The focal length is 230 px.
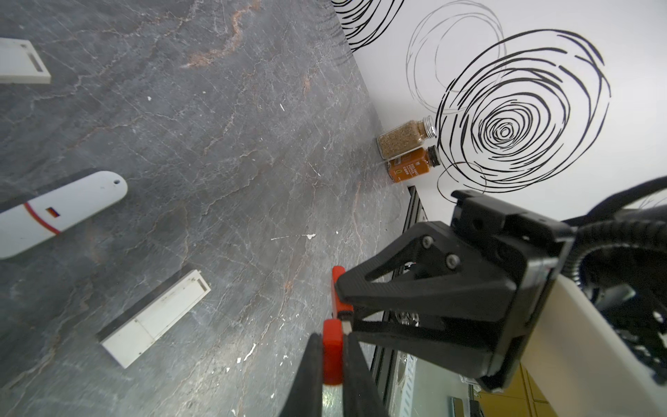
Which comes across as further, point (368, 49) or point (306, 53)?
point (368, 49)

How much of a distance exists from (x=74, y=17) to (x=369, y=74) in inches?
21.66

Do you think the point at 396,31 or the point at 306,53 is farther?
the point at 396,31

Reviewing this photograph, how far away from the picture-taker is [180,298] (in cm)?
15.0

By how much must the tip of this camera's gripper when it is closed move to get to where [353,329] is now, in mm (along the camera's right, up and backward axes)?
(12, -7, -26)

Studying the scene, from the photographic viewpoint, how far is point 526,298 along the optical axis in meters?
0.110

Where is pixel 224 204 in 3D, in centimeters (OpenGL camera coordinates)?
(-8.9, 0.5, -19.5)

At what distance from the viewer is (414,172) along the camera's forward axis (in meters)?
0.518

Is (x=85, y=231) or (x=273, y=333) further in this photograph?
(x=273, y=333)

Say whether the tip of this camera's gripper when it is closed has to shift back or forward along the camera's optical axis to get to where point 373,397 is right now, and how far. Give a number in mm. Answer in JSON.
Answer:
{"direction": "back", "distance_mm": 33}

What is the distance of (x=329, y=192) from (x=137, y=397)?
0.833 ft

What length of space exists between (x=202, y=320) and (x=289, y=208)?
0.127m

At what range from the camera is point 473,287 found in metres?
0.107

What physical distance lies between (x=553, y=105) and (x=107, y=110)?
2.332ft

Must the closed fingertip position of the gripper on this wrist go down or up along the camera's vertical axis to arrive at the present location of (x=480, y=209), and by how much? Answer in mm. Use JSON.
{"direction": "up", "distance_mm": 51}

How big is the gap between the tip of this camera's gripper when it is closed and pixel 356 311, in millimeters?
39

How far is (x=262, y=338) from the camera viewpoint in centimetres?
19.6

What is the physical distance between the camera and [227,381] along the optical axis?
0.549 ft

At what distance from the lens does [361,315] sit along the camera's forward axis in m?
0.136

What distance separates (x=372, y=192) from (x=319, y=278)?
0.223 meters

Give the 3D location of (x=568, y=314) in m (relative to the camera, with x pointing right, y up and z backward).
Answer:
(0.107, -0.044, -0.105)

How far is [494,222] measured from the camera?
0.403ft

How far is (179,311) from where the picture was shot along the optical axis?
147 millimetres

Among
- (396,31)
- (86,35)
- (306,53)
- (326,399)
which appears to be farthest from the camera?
(396,31)

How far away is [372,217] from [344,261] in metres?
0.126

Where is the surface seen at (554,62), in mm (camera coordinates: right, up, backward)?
(434, 271, -454)

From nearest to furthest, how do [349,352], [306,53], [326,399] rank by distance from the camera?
[349,352] → [326,399] → [306,53]
